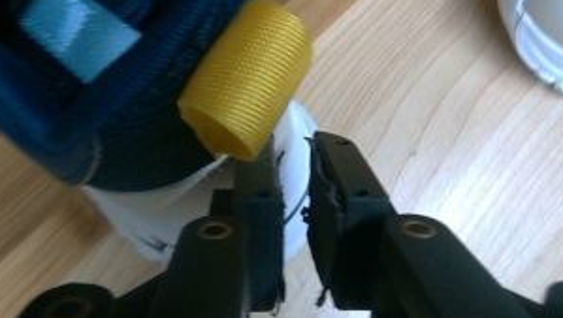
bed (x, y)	not visible
navy-and-white padded sneaker position in the image	(100, 113)
